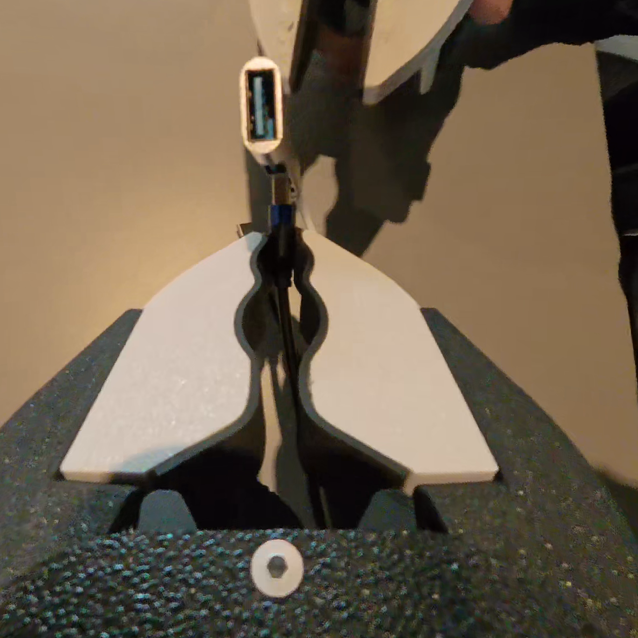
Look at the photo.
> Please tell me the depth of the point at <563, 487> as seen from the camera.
6.7 cm
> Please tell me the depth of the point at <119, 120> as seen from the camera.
20.0 cm
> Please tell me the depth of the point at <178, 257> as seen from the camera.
19.4 cm
